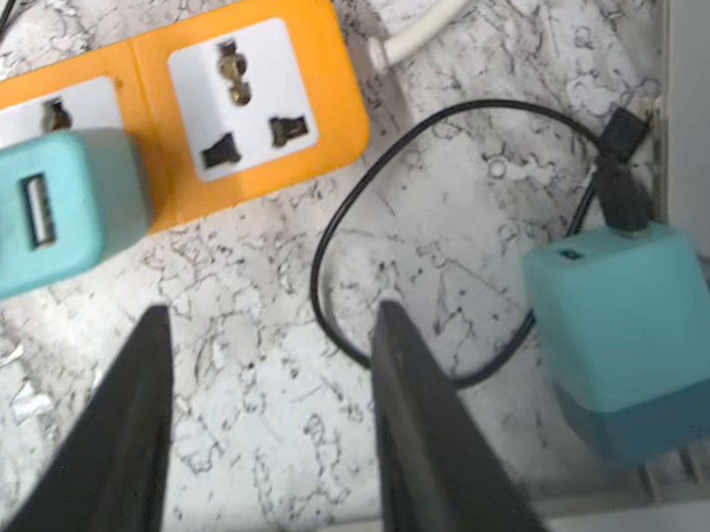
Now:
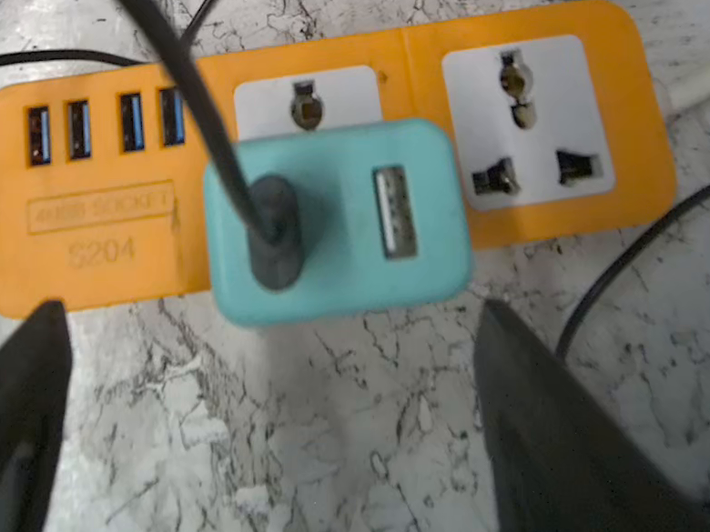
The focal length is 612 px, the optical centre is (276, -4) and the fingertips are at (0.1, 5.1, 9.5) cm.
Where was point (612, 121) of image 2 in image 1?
[313, 85]
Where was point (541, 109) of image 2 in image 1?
[255, 86]
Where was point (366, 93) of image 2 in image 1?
[106, 99]
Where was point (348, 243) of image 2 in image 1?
out of view
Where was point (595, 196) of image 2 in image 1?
[302, 152]
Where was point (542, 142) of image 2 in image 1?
[257, 114]
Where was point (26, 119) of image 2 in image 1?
out of view
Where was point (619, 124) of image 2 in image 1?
[319, 87]
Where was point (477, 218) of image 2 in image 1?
[200, 190]
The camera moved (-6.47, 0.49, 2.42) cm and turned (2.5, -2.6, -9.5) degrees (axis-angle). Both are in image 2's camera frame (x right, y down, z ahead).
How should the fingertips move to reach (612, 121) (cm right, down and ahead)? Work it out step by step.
In image 1: (313, 85)
Lens distortion: small
Without the rotation = (313, 85) rotated by (-2.5, 2.6, 9.5) degrees = (324, 120)
Disparity in x = 324 − 612 = -288 px
Pixels from centre = 324 − 276 = 48 px
Depth = (focal length × move right − pixels from centre × move ahead) ÷ disparity = (612 × (-6.47) − 48 × 2.42) ÷ (-288) = (-3959.64 − 116.16) ÷ (-288) = -4075.8 ÷ (-288) = 14.2 cm
Right of the camera ≈ 7.8 cm
Down from the camera ≈ 2.7 cm
From the fingertips = (right, down, depth) − fingertips = (7.8, 2.7, 14.2) − (0.1, 5.1, 9.5) = (7.7, -2.4, 4.7) cm
Would the fingertips close on that exact spot? no
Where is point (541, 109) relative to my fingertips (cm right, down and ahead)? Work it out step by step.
In image 1: (255, 86)
Lens distortion: small
Without the rotation = (255, 86) rotated by (-2.5, 2.6, 9.5) degrees = (266, 111)
Disparity in x = 266 − 541 = -275 px
Pixels from centre = 266 − 276 = -10 px
Depth = (focal length × move right − pixels from centre × move ahead) ÷ disparity = (612 × (-6.47) − (-10) × 2.42) ÷ (-275) = (-3959.64 − (-24.2)) ÷ (-275) = -3935.44 ÷ (-275) = 14.3 cm
Right of the camera = (x − centre x) × depth ÷ focal length = (541 − 276) × 14.3 ÷ 612 = 6.2 cm
Down from the camera = (y − centre y) × depth ÷ focal length = (109 − (-4)) × 14.3 ÷ 612 = 2.6 cm
From the fingertips = (right, down, depth) − fingertips = (6.2, 2.6, 14.3) − (0.1, 5.1, 9.5) = (6.1, -2.5, 4.8) cm
Would the fingertips close on that exact spot? no
